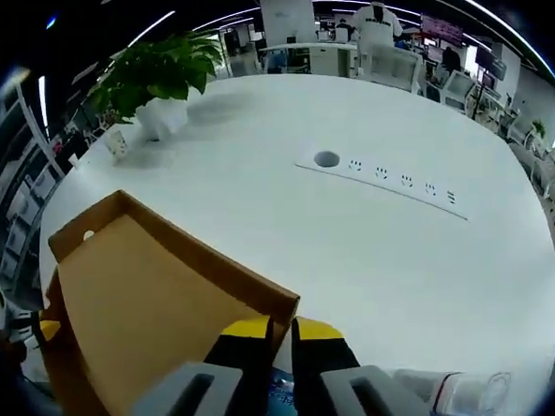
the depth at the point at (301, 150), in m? The point at (301, 150) sits about 0.325 m away.
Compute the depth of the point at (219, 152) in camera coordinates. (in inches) Approximately 14.2 in.
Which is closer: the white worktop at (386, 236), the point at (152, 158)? The nearer one is the white worktop at (386, 236).
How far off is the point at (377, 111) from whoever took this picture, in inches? Close to 16.3 in.
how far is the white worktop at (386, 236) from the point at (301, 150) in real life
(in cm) That's roughly 19.8 cm.
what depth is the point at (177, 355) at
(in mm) 111 mm from the camera.
